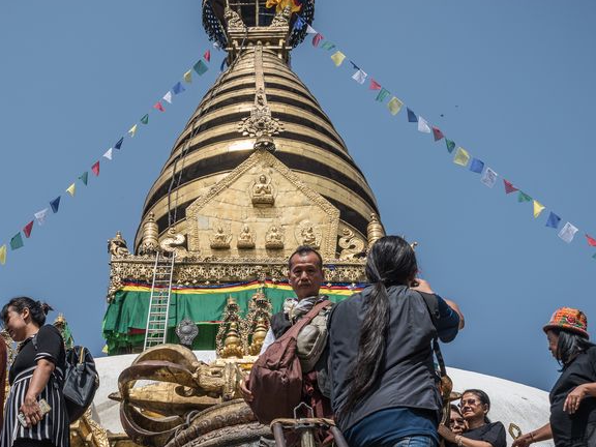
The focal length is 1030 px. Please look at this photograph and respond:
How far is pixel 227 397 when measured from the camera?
32.3 ft

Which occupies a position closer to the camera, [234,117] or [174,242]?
[174,242]

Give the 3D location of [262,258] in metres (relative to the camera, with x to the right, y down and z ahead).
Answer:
(-0.70, 0.68, 20.25)

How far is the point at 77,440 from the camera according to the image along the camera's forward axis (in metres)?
11.5

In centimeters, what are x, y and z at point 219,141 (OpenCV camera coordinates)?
(-191, -201, 2502)

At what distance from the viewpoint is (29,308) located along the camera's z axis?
17.9 feet

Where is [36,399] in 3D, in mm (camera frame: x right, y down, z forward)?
(-1255, 848, 4886)

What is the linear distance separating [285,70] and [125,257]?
1103cm

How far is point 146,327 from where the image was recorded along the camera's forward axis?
18.8 m

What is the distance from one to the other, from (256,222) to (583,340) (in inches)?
638

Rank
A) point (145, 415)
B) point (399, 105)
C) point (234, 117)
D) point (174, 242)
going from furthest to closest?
point (234, 117), point (174, 242), point (399, 105), point (145, 415)

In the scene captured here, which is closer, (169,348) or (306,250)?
(306,250)

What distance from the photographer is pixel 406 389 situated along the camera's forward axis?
371 cm

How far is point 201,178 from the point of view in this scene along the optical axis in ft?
78.9

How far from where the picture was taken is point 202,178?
24029 mm

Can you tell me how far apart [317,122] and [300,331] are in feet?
75.7

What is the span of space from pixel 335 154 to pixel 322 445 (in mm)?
22170

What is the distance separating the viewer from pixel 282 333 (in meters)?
4.93

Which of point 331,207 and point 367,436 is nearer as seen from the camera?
point 367,436

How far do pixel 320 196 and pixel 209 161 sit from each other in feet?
11.9

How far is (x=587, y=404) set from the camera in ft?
16.9

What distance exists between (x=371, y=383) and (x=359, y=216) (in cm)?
2060

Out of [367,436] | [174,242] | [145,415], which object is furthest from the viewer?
[174,242]
